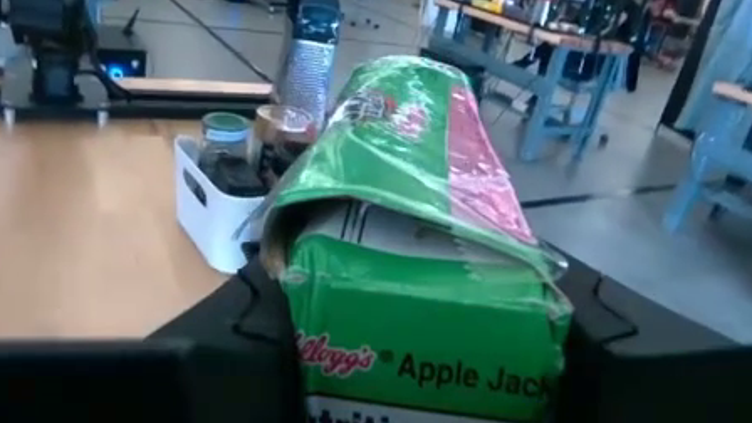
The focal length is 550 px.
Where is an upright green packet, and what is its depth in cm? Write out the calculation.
Position in the image: (412, 257)
Edge pixels: (283, 293), (532, 230)
Size in pixels = sqrt((532 - 283)^2 + (293 - 230)^2) = 257 px
Physical size ≈ 3.4 cm
Depth = focal length * physical size / size in pixels = 550 * 3.4 / 257 = 7.3 cm
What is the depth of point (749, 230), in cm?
313.8
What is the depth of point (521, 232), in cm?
7.2
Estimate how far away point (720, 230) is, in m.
3.132
